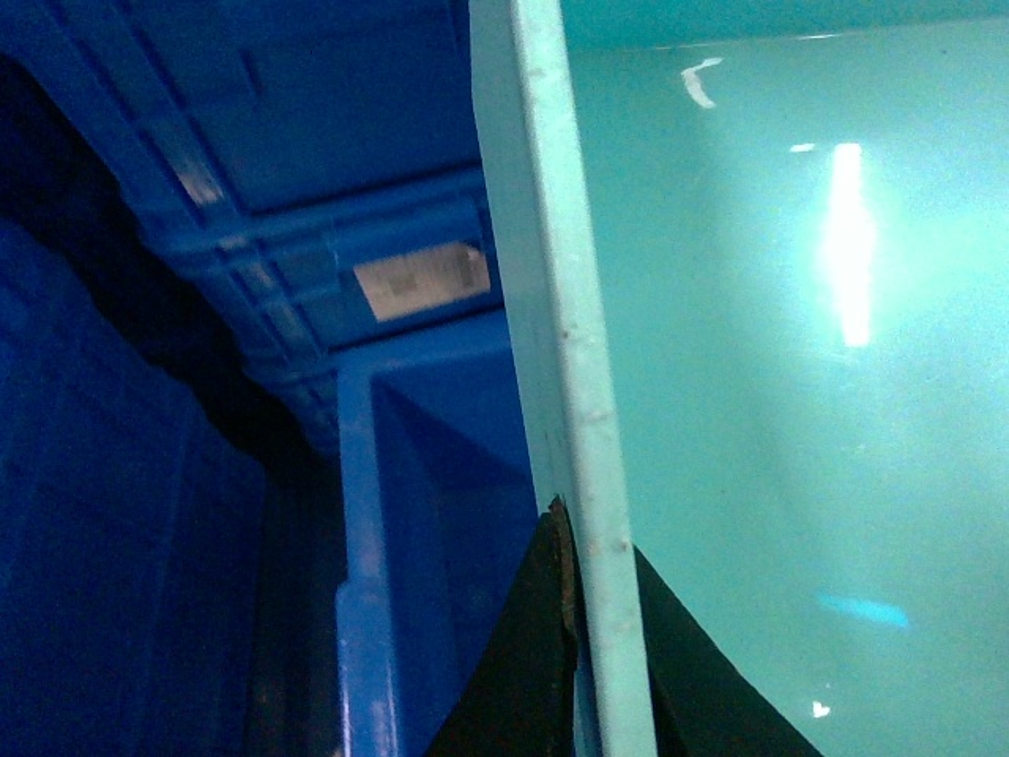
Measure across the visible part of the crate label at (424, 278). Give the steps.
True size: about 9.1 cm
Endpoints: (367, 294), (485, 262)
Apparent size = sqrt((485 - 367)^2 + (294 - 262)^2) = 122 px
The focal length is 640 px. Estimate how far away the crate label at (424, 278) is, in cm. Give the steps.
Depth = focal length * true size / apparent size = 640 * 9.1 / 122 = 47.7 cm
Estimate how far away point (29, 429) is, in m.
0.349
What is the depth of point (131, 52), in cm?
30.3
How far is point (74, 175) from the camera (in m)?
0.412
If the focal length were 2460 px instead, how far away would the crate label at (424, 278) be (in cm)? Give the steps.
Depth = focal length * true size / apparent size = 2460 * 9.1 / 122 = 183.5 cm
